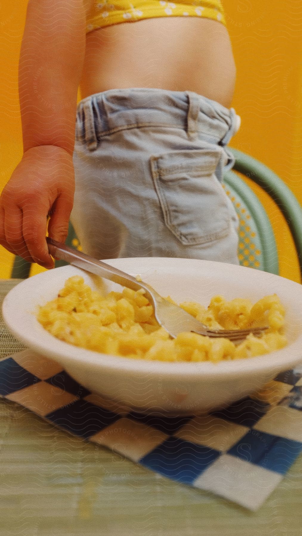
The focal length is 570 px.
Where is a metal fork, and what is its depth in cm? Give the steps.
Position in the image: (159, 302)
Opposite edges: (46, 240), (239, 341)
Span in the image = √((239 − 46)² + (341 − 240)²) = 218 px
True span ≈ 14.4 cm
Depth = focal length × true span ÷ span in the image = 570 × 14.4 ÷ 218 = 37.7 cm
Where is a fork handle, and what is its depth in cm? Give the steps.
Position in the image: (97, 267)
Opposite edges: (47, 244), (160, 296)
Span in the image = √((160 − 47)² + (296 − 244)²) = 124 px
True span ≈ 8.6 cm
Depth = focal length × true span ÷ span in the image = 570 × 8.6 ÷ 124 = 39.5 cm
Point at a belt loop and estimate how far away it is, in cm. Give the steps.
Position in the image: (89, 126)
Opposite edges: (87, 99), (91, 150)
Span in the image = √((91 − 87)² + (150 − 99)²) = 51 px
True span ≈ 4.7 cm
Depth = focal length × true span ÷ span in the image = 570 × 4.7 ÷ 51 = 52.5 cm
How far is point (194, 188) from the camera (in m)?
0.550
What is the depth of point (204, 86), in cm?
52.3
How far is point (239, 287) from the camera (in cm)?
40.2
